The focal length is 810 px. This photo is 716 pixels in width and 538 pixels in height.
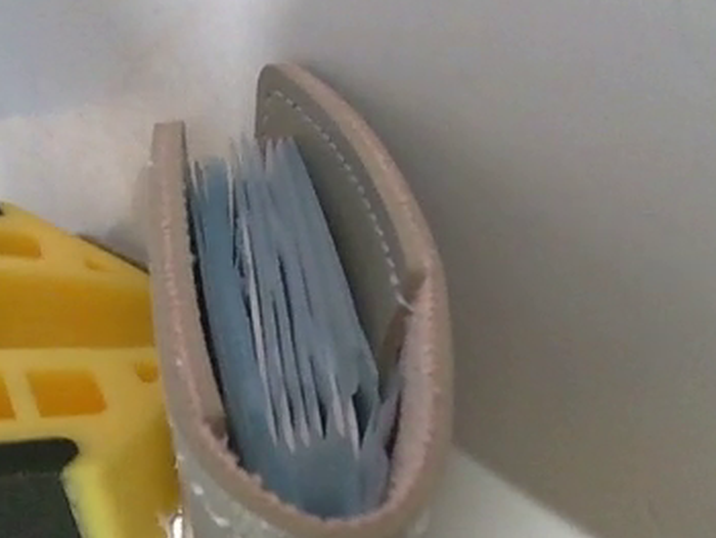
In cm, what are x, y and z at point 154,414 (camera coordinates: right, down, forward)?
(-2.9, 2.1, 11.1)

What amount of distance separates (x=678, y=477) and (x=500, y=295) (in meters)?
0.029

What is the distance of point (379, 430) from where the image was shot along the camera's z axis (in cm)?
7.3

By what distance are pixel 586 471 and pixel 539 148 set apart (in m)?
0.039

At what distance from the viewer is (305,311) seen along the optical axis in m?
0.084

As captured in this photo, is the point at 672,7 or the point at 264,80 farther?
the point at 264,80

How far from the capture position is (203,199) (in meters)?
0.098

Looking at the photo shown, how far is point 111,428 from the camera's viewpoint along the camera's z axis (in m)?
0.105

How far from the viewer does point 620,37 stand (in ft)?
0.280

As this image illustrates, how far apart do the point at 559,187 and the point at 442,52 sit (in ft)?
0.070

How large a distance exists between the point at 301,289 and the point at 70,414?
4.7cm

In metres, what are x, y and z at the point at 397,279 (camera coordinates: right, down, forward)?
(0.004, 0.001, 0.085)

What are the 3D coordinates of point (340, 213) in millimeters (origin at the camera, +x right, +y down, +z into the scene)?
(-2, -6, 97)

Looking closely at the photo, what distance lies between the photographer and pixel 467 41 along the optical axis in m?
0.096

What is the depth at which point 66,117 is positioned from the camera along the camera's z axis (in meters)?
0.154

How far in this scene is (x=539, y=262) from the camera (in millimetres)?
97

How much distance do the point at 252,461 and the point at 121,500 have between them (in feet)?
0.136

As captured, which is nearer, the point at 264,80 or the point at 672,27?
the point at 672,27

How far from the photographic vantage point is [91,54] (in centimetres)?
14.4

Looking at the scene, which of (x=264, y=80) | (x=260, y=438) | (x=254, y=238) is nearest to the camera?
(x=260, y=438)

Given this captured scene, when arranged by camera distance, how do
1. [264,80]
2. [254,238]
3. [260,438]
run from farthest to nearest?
[264,80] > [254,238] > [260,438]

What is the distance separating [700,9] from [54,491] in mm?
88

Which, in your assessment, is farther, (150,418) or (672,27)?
(150,418)
